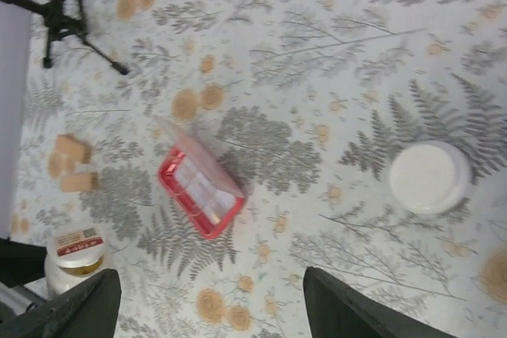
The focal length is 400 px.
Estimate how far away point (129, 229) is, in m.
0.542
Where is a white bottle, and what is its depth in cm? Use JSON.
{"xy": [78, 258], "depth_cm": 26.6}
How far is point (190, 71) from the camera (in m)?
0.471
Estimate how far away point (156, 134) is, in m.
0.507
